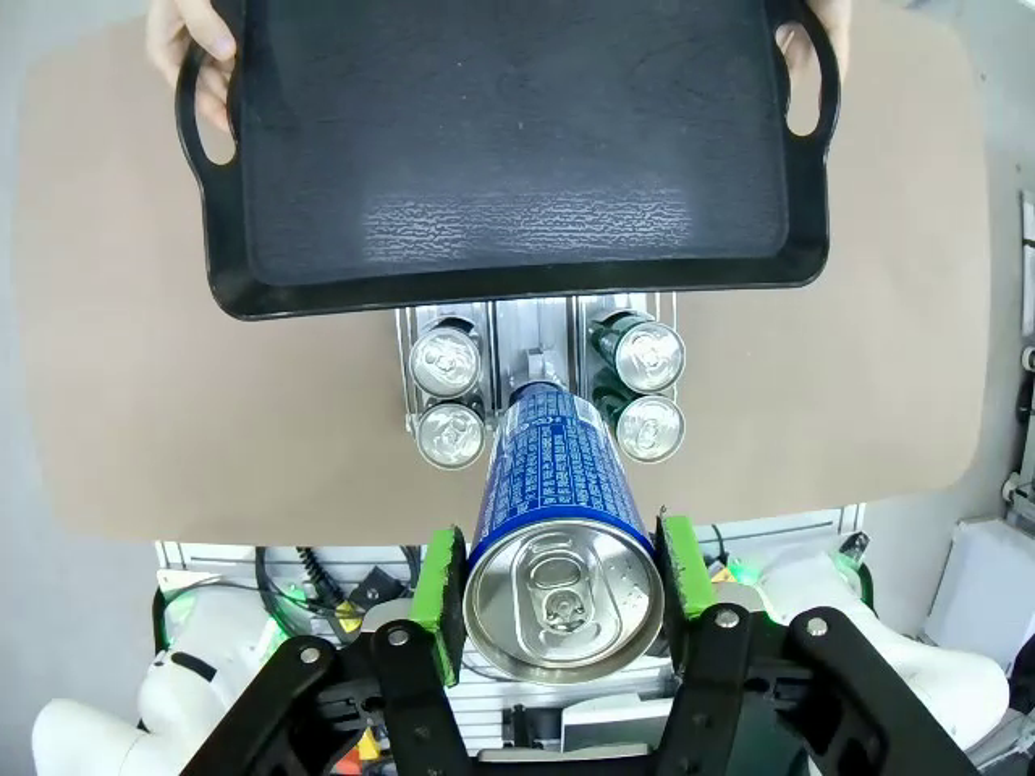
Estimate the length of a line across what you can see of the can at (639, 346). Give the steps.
Real span ≈ 4.8 cm
Opposite edges: (615, 368), (665, 324)
Span in pixels = √((665 − 615)² + (368 − 324)²) = 67 px
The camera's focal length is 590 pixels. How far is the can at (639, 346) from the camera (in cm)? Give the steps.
Depth = focal length × real span ÷ span in pixels = 590 × 4.8 ÷ 67 = 42.3 cm
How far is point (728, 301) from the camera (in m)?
0.545
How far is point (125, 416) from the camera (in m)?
0.544
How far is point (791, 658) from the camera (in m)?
0.097
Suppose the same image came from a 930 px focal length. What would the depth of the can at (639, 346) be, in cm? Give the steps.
Depth = focal length × real span ÷ span in pixels = 930 × 4.8 ÷ 67 = 66.6 cm
